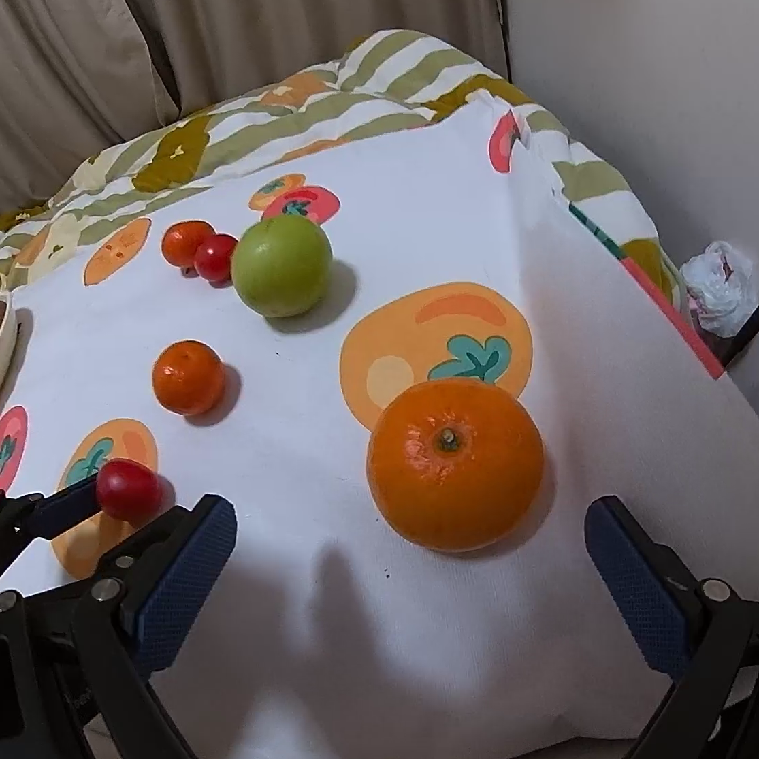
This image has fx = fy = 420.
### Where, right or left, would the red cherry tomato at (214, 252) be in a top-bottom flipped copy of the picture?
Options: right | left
left

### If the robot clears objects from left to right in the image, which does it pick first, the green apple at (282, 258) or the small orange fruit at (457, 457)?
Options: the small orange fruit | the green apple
the green apple

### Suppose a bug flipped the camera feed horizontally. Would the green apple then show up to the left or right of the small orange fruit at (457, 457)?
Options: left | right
right

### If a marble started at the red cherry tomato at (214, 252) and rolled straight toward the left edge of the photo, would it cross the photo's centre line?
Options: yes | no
no

